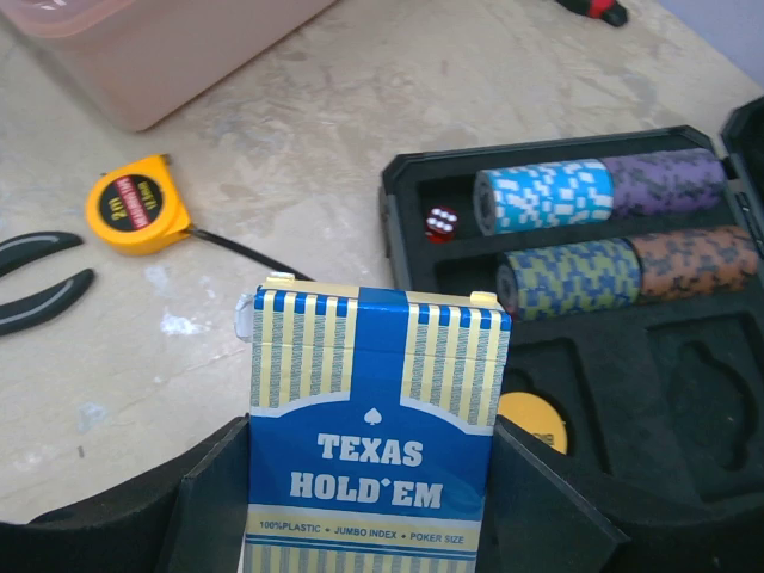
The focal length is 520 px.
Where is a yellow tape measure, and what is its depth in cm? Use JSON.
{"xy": [136, 211], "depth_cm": 31.8}
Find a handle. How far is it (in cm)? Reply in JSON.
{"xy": [13, 316], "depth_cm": 30.4}
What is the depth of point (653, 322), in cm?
28.0
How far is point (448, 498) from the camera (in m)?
0.138
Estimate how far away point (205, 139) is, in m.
0.361
